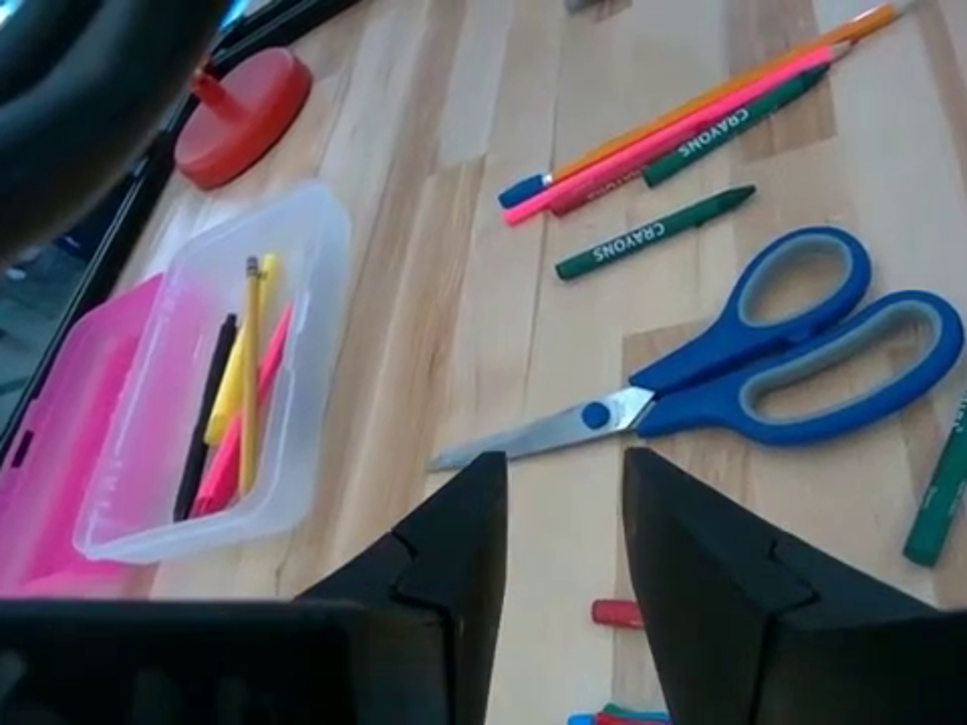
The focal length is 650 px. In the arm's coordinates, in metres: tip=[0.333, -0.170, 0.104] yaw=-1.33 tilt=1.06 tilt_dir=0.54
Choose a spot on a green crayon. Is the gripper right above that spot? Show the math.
Green crayon: pixel (961, 446)
Spot straight below the gripper: (723, 636)
Error right in the image ≈ 0.075 m
Error up in the image ≈ 0.039 m
Image right, in the arm's axes = (cos(yaw), sin(yaw)) = (cos(-1.33), sin(-1.33)) = (0.238, -0.971)
Image up, in the arm's axes = (-sin(yaw), cos(yaw)) = (0.971, 0.238)
Move = error right × image right + error up × image up = 0.075 × (0.238, -0.971) + 0.039 × (0.971, 0.238) = (0.056, -0.064) m
New position = tip + move = (0.333, -0.170) + (0.056, -0.064) = (0.389, -0.234) m
Distance to move = √(0.056² + (-0.064)²) = 0.085 m
Lined up (within 0.02 m)? 0.085 ≥ 0.02, so no
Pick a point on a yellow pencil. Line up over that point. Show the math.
Yellow pencil: pixel (250, 264)
Spot straight below the gripper: (723, 636)
Error right in the image ≈ -0.247 m
Error up in the image ≈ 0.250 m
Image right, in the arm's axes = (cos(yaw), sin(yaw)) = (cos(-1.33), sin(-1.33)) = (0.238, -0.971)
Image up, in the arm's axes = (-sin(yaw), cos(yaw)) = (0.971, 0.238)
Move = error right × image right + error up × image up = -0.247 × (0.238, -0.971) + 0.250 × (0.971, 0.238) = (0.184, 0.299) m
New position = tip + move = (0.333, -0.170) + (0.184, 0.299) = (0.517, 0.129) m
Distance to move = √(0.184² + 0.299²) = 0.351 m
Already lined up (within 0.02 m)? 0.351 ≥ 0.02, so no
